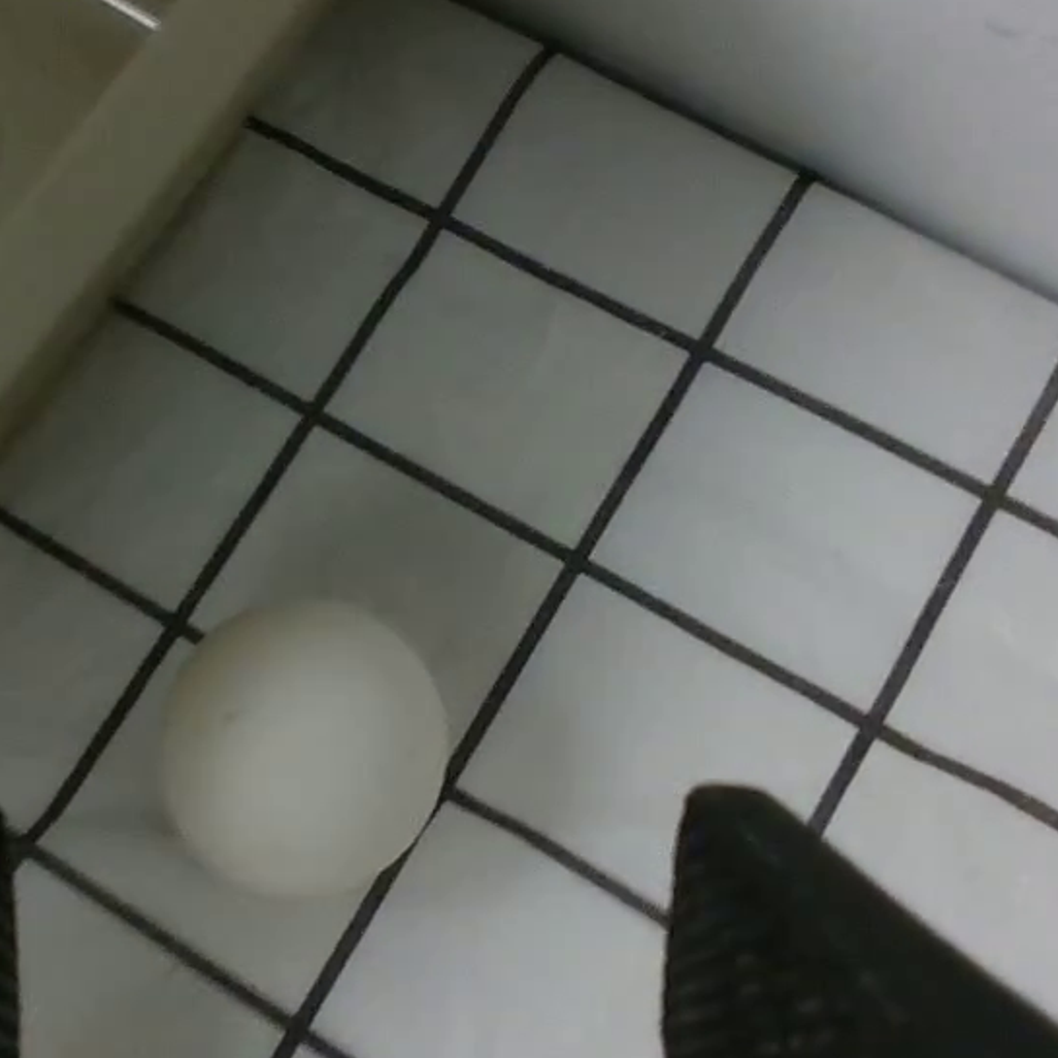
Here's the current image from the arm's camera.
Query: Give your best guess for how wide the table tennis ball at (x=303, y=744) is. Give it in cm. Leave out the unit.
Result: 4.2
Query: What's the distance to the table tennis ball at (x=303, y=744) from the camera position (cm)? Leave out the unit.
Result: 24.8
